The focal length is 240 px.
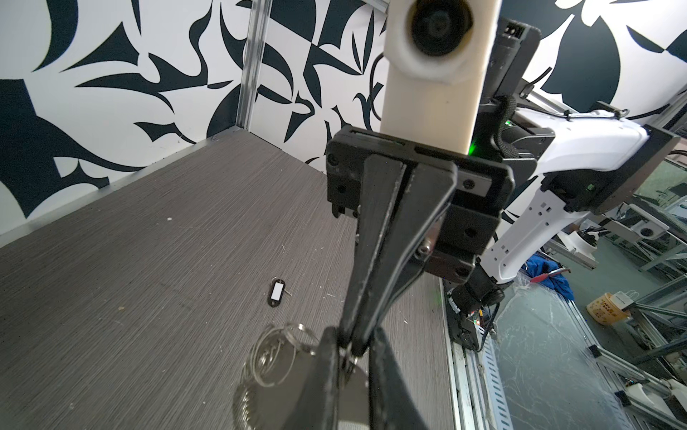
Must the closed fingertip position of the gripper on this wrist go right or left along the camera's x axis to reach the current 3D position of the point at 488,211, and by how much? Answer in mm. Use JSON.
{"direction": "right", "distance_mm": 76}

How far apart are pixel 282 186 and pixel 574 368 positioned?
88.8 cm

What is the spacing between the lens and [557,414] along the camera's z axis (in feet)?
1.654

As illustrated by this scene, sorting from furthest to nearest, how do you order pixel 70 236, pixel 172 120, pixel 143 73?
pixel 172 120 > pixel 143 73 > pixel 70 236

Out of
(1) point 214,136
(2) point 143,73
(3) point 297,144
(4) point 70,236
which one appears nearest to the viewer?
(4) point 70,236

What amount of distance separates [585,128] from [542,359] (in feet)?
1.936

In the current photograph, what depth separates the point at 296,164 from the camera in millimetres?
753

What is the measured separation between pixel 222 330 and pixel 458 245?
0.367m

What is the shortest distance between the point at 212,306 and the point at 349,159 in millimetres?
365

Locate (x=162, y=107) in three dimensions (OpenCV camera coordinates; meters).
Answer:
(-0.405, -0.195, 0.510)

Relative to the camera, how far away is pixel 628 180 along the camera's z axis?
12.50 inches

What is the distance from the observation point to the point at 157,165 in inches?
21.50

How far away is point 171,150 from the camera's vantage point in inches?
22.87

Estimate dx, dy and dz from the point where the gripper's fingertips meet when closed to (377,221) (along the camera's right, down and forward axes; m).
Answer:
(0.012, -0.045, 0.008)

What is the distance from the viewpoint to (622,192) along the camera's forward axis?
13.04 inches

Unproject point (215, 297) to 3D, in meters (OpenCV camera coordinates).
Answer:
(-0.219, 0.138, 0.384)

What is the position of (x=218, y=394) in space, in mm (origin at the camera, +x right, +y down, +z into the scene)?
(-171, 225, 306)

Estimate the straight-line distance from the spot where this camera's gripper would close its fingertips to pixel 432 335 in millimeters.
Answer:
498

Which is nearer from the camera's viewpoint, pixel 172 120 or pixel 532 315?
pixel 172 120

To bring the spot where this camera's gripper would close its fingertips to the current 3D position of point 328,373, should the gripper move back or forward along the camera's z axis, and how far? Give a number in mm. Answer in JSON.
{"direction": "back", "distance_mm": 27}

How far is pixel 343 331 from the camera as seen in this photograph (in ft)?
0.269

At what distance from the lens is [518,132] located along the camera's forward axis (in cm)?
22.6

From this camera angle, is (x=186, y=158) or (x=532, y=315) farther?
(x=532, y=315)

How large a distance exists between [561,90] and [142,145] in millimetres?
985

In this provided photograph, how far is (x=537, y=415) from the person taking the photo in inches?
19.01

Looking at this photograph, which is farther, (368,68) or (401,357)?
(368,68)

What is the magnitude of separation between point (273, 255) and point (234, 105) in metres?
0.512
